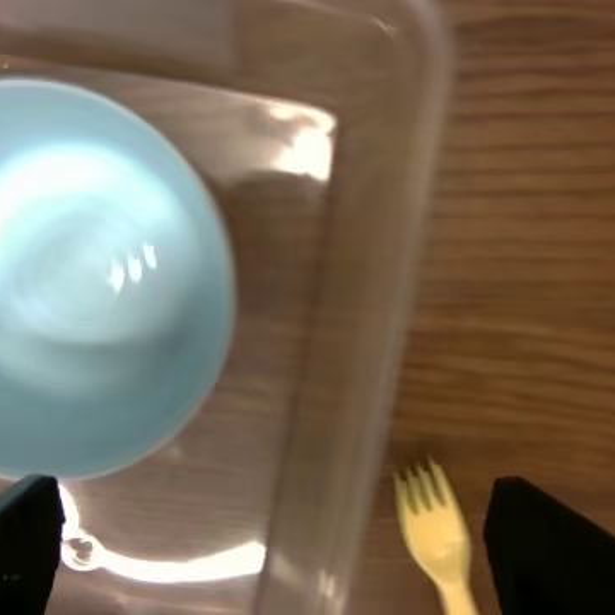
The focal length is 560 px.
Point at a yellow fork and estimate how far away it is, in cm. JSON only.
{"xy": [431, 518], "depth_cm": 23.7}
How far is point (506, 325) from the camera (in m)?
0.228
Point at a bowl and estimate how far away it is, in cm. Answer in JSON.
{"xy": [28, 255], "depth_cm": 20.8}
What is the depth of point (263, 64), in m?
0.212
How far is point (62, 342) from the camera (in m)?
0.210
